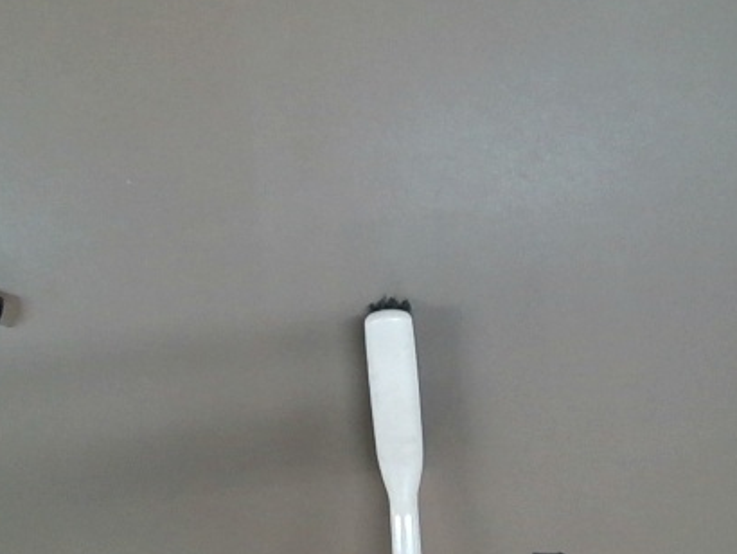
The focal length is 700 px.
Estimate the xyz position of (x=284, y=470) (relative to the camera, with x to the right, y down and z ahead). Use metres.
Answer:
(-0.075, 0.173, 0.614)

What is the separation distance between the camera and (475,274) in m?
0.590

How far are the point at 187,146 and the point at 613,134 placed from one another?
35.5 cm

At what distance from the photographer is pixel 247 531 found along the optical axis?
62.0 centimetres

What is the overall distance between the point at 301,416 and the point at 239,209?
0.187 meters

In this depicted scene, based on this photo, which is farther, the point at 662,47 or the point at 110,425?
the point at 110,425

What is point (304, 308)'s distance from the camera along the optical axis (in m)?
0.600

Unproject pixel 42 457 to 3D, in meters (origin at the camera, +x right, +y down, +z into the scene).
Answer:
(-0.298, 0.165, 0.626)

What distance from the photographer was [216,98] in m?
0.592

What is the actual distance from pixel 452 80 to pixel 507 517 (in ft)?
1.242

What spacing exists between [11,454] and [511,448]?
17.83 inches

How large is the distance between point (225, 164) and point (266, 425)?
22.9 cm

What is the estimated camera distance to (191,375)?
611 mm

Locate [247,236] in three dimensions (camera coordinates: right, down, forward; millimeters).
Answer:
(-104, -34, 598)

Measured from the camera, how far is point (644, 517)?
59.5cm

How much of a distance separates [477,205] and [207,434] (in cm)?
30.9

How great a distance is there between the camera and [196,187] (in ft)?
1.962

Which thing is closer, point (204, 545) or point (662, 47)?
point (662, 47)

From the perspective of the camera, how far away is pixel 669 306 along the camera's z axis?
0.582 meters

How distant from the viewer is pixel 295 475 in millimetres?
614
